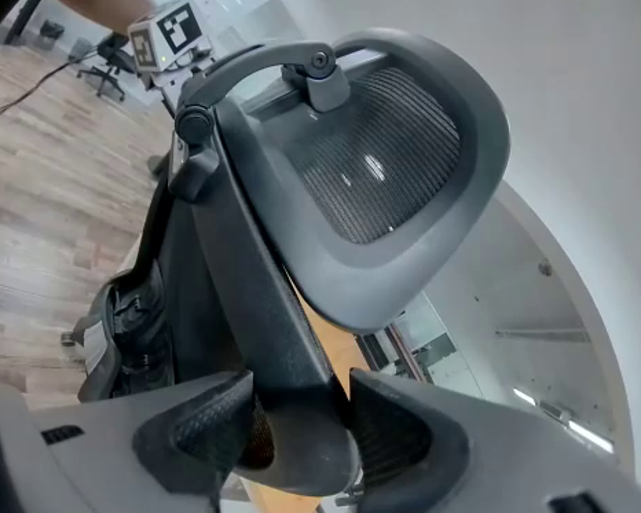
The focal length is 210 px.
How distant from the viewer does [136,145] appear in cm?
160.8

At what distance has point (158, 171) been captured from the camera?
164.6 cm

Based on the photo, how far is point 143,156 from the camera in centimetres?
162.6

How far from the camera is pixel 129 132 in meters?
1.587

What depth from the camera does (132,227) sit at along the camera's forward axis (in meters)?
1.145

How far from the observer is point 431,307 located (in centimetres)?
650.3

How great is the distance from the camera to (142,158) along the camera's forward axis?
62.73 inches
